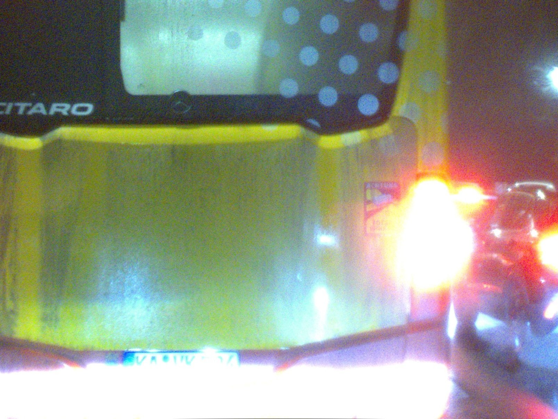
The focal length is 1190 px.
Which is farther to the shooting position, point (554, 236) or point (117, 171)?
point (554, 236)

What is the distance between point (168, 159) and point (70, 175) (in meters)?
0.44

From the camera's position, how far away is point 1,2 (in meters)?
5.33

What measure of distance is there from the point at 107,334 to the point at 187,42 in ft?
4.42

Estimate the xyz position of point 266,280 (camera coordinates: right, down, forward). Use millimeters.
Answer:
(-57, 316, 5383)

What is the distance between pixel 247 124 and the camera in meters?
5.35

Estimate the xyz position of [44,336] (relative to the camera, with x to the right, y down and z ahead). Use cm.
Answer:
(-106, 56, 536)

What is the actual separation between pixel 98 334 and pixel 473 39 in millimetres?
2140

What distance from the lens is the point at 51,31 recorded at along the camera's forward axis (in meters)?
5.32

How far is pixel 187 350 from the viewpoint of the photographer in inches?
213

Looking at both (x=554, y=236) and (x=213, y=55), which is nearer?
(x=213, y=55)

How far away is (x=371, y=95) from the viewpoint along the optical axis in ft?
17.7

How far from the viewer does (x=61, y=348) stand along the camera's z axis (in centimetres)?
536

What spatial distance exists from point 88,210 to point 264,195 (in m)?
0.79

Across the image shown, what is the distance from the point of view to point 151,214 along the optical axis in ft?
17.6

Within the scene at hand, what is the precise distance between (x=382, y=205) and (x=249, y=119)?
71cm

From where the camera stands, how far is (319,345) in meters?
5.39

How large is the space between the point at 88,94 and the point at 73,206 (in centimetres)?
50

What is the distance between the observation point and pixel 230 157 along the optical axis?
17.7 feet

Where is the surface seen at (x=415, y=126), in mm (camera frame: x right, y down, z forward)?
(619, -374, 5425)

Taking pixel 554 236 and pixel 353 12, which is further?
pixel 554 236
